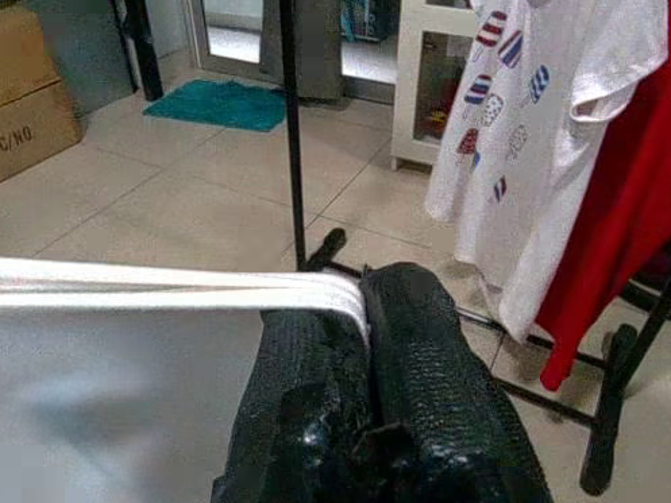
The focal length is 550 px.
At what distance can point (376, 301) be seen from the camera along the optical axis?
8.0 centimetres

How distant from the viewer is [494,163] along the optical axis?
0.830 metres

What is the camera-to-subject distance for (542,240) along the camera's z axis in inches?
28.67

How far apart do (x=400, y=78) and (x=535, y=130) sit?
2.438ft

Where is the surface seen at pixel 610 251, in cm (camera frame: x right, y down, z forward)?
(34.6, 0.0, 69.0)

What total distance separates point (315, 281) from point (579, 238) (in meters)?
0.717

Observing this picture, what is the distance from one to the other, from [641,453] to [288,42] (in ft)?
2.943

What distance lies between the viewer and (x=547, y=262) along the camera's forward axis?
74.2cm

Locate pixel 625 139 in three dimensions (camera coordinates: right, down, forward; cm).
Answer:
(33.6, -13.0, 63.3)

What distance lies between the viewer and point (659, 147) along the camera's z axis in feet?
1.959

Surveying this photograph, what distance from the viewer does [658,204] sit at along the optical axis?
63.9cm

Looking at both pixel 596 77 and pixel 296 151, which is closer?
pixel 596 77

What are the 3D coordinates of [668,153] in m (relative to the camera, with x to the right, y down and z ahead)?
(0.363, -0.107, 0.596)

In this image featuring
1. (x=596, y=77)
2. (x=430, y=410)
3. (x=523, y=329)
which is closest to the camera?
(x=430, y=410)

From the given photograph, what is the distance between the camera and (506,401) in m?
0.067

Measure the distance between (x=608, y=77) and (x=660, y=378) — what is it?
69.5 centimetres

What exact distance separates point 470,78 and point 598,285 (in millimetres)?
348

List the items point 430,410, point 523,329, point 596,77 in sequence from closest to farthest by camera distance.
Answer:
1. point 430,410
2. point 596,77
3. point 523,329

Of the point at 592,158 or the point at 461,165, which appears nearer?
the point at 592,158

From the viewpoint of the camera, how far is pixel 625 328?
3.606 ft

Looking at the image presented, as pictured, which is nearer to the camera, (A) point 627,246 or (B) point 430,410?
(B) point 430,410

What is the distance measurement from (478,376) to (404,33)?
4.478 ft

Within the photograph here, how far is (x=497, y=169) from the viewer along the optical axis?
0.830 m
